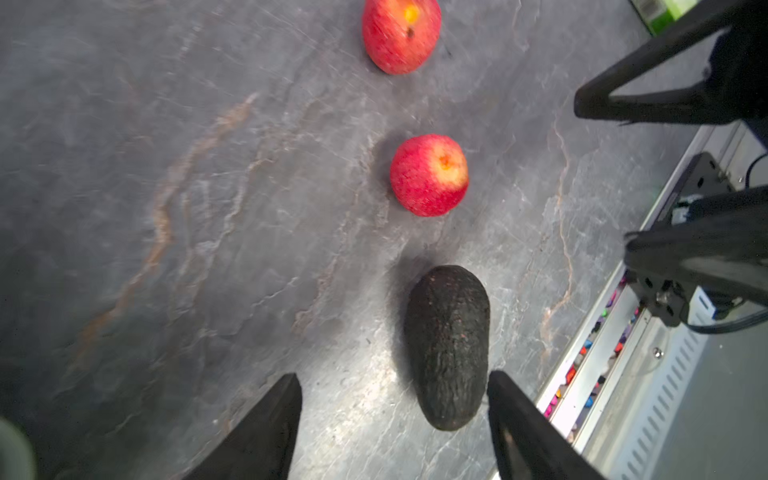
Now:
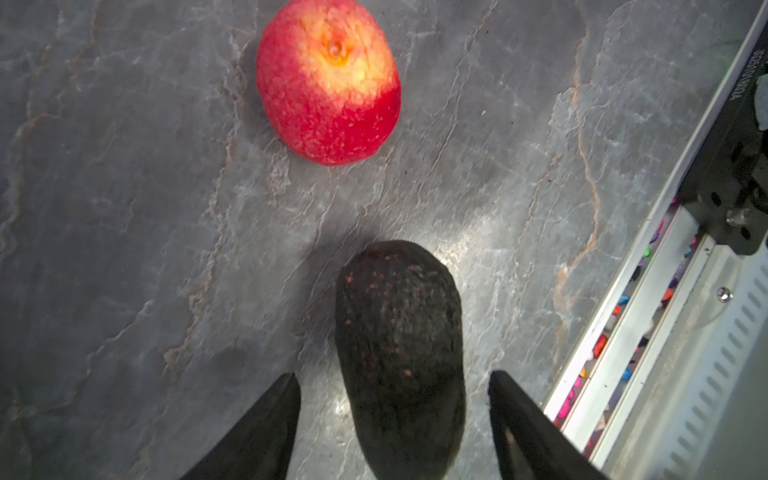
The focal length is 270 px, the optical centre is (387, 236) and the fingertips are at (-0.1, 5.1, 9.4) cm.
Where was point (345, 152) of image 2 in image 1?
[434, 210]
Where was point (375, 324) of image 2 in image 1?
[448, 305]
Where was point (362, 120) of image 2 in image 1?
[451, 196]
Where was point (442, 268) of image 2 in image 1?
[481, 284]
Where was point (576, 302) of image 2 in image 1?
[555, 336]
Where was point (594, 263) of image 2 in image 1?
[568, 311]
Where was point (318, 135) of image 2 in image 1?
[426, 200]
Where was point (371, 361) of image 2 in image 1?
[439, 331]
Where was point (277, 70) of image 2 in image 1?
[415, 166]
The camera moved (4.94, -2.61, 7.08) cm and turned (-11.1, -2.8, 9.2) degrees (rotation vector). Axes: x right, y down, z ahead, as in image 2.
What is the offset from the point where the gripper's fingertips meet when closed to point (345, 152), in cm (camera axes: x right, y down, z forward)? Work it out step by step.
Same point in image 1: (434, 210)
Lens distortion: small
Without the rotation = (434, 210) rotated by (11.1, 2.8, -9.2) degrees = (441, 146)
Parallax in x = 441 - 345 = 96 px
Pixels from centre = 441 - 387 = 54 px
Depth = (focal length × move right - pixels from centre × move ahead) / parallax = (270 × 4.94 - 54 × 7.08) / 96 = (1333.8 - 382.32) / 96 = 951.48 / 96 = 9.9 cm
Right of the camera ≈ -1.5 cm
Down from the camera ≈ -2.9 cm
From the fingertips = (right, down, depth) - fingertips = (-1.5, -2.9, 9.9) - (-0.1, 5.1, 9.4) = (-1.4, -8.0, 0.5) cm
Between the fingers? no
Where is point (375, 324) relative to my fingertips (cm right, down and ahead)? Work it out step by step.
Same point in image 1: (448, 305)
Lens distortion: small
Without the rotation = (448, 305) rotated by (11.1, 2.8, -9.2) degrees = (466, 241)
Parallax in x = 466 - 375 = 91 px
Pixels from centre = 466 - 387 = 79 px
Depth = (focal length × move right - pixels from centre × move ahead) / parallax = (270 × 4.94 - 79 × 7.08) / 91 = (1333.8 - 559.32) / 91 = 774.48 / 91 = 8.5 cm
Right of the camera ≈ -0.4 cm
Down from the camera ≈ 2.6 cm
From the fingertips = (right, down, depth) - fingertips = (-0.4, 2.6, 8.5) - (-0.1, 5.1, 9.4) = (-0.3, -2.5, -0.9) cm
Between the fingers? no
